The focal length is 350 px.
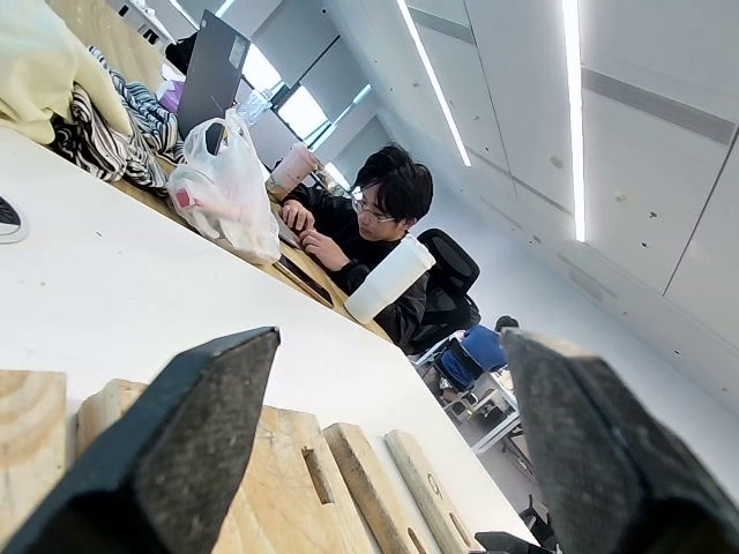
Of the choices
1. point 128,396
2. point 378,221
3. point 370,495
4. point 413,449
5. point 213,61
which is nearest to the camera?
point 128,396

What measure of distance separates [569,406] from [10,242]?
0.288 metres

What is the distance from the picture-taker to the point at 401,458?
0.379m

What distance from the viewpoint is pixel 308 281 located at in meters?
0.673

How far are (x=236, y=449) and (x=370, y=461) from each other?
0.238 meters

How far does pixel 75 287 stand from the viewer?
0.707 feet

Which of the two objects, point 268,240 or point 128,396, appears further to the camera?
point 268,240

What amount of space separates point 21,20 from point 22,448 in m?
0.343

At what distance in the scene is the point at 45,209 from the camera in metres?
0.240

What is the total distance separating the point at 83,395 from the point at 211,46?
73.1 cm

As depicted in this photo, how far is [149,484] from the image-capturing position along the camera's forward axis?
5.2 centimetres

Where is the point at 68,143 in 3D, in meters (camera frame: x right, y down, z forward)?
(-0.297, -0.153, 0.331)

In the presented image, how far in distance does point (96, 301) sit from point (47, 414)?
108 mm

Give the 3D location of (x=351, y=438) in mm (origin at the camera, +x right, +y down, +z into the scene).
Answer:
(-24, 111, 290)

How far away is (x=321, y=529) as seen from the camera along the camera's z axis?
0.197 meters

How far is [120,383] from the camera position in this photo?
0.165 meters

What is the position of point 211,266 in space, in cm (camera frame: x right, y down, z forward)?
(-17.8, -4.0, 36.9)

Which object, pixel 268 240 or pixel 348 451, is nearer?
pixel 348 451

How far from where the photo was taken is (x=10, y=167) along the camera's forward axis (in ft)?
0.783

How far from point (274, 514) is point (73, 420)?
0.340 feet

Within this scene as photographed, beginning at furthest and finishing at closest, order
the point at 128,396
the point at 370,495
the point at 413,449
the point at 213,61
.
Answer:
the point at 213,61 → the point at 413,449 → the point at 370,495 → the point at 128,396

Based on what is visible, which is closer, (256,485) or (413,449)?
(256,485)

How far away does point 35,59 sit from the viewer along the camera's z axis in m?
0.267
